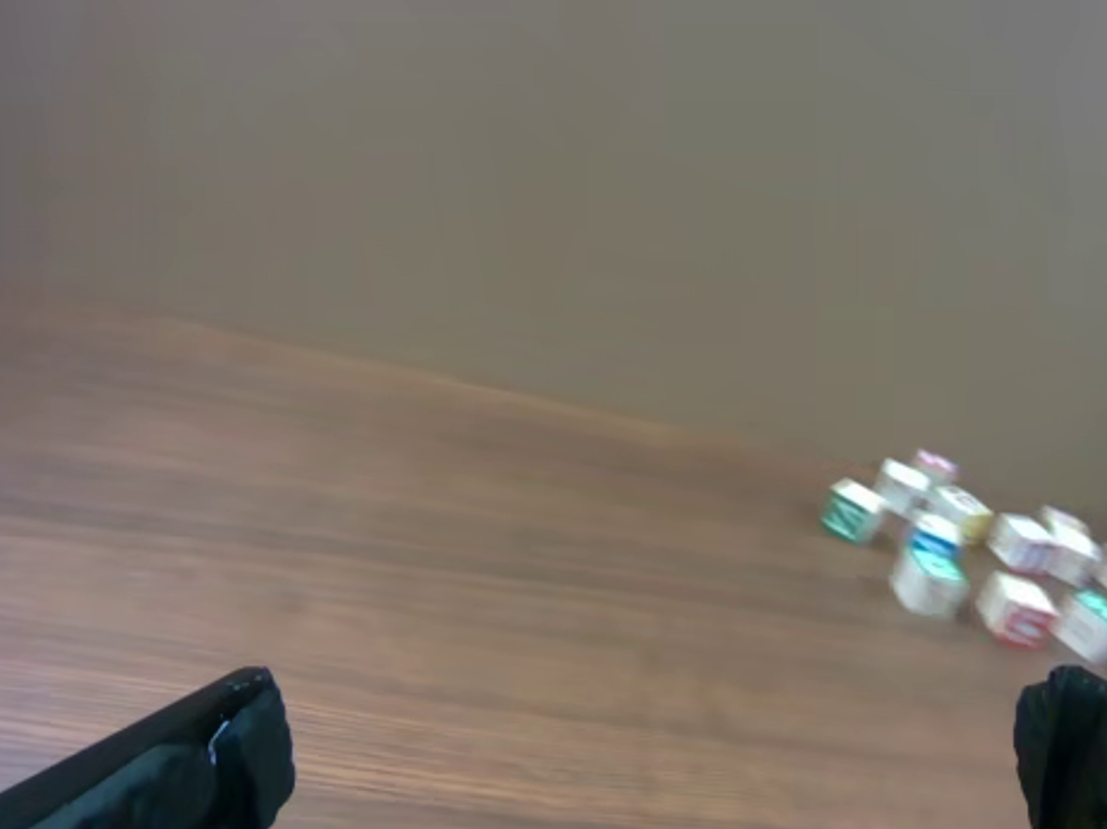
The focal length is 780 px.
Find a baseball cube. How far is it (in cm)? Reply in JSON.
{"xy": [1017, 612], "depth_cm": 48.4}
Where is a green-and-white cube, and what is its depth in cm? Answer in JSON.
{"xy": [851, 513], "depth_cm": 55.0}
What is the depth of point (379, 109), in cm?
53.1
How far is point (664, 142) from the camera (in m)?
0.555
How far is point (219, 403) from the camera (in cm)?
48.8
